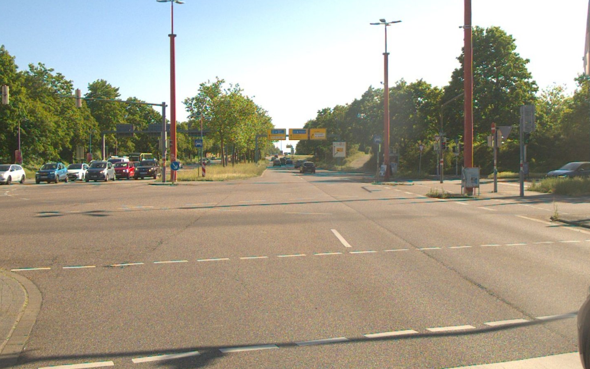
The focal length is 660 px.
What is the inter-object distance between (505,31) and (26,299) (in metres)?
65.5

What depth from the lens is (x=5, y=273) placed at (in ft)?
30.5

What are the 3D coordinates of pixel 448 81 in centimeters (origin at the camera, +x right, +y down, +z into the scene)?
(1650, -1058, 7163)

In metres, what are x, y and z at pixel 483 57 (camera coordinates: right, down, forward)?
(18.45, -11.83, 65.12)

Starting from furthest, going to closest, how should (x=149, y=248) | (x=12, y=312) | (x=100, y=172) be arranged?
1. (x=100, y=172)
2. (x=149, y=248)
3. (x=12, y=312)

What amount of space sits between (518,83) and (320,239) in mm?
61493

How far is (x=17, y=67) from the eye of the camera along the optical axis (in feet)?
227

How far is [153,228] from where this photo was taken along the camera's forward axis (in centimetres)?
1519

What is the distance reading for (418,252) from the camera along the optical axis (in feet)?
38.6

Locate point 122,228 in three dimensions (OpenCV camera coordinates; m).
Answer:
(-3.99, 0.97, 15.27)

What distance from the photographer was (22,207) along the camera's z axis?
72.2 ft

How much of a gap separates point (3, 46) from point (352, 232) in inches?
2341

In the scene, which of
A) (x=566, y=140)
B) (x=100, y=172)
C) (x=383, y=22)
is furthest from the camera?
(x=566, y=140)

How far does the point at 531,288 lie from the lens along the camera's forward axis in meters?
8.58

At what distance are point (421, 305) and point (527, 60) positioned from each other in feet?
217

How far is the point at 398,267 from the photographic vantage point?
10.1 meters

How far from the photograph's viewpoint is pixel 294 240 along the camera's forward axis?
1331cm

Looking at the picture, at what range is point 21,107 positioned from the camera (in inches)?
2575

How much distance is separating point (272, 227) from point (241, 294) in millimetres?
7732

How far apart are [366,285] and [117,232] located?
7.51m

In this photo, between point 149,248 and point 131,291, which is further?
point 149,248

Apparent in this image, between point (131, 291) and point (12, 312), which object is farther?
point (131, 291)

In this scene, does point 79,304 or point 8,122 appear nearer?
point 79,304
